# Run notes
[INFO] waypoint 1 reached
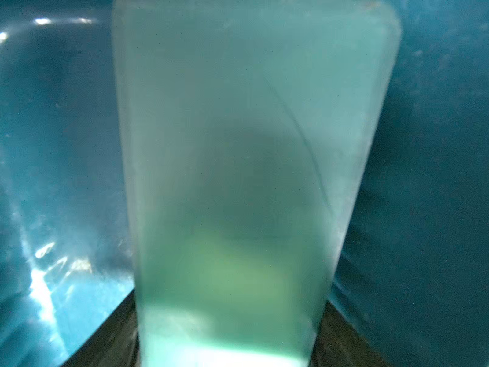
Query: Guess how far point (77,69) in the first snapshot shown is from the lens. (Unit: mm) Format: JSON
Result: {"value_mm": 62}
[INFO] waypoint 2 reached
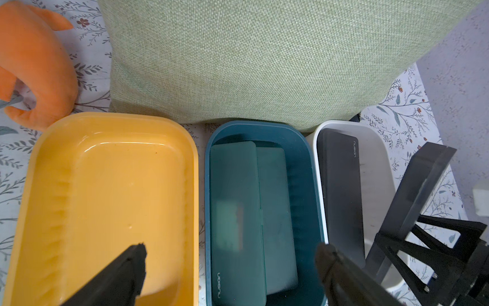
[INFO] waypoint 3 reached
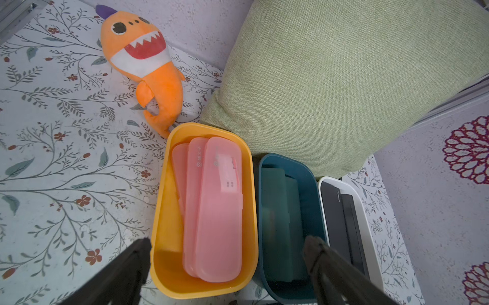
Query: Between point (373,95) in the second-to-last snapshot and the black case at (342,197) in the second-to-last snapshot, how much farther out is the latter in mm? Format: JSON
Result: {"value_mm": 45}
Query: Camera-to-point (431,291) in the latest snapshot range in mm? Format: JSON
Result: {"value_mm": 545}
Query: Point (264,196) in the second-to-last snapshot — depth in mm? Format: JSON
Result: {"value_mm": 281}
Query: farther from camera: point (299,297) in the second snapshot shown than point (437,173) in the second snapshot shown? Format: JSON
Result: {"value": true}
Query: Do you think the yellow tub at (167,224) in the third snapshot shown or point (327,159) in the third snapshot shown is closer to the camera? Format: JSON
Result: {"value": "yellow tub at (167,224) in the third snapshot shown"}
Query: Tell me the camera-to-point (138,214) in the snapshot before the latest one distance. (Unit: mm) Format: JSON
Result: {"value_mm": 248}
